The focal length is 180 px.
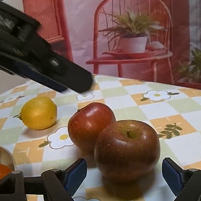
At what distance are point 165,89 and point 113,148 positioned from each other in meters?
0.273

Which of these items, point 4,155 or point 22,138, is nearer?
point 4,155

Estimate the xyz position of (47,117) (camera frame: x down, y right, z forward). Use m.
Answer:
(0.026, -0.085, 0.277)

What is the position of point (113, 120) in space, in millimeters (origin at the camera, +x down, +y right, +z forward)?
(23, 15, 207)

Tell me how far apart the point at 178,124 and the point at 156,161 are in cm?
11.9

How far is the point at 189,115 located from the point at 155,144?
0.149 m

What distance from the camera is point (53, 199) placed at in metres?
0.064

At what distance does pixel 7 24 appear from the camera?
0.262 feet

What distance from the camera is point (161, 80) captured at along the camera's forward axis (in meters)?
0.959

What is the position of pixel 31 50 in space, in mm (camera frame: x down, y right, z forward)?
(-29, -41, 96)

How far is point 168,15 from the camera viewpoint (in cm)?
81.2

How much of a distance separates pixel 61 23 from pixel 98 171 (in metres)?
0.786

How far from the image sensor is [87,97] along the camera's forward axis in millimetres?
390

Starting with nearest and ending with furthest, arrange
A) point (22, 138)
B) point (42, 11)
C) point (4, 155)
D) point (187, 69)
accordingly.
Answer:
point (4, 155) → point (22, 138) → point (42, 11) → point (187, 69)

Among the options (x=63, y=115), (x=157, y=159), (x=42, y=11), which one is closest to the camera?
(x=157, y=159)

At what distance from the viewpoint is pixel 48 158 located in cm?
22.5

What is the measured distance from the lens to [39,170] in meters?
0.205

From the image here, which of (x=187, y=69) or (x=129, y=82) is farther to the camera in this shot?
(x=187, y=69)

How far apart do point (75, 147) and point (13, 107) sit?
25.5 cm

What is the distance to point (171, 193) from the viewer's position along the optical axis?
0.145m

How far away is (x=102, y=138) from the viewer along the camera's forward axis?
0.162m

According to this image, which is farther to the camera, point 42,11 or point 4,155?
point 42,11

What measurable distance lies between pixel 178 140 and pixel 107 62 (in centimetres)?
74.0
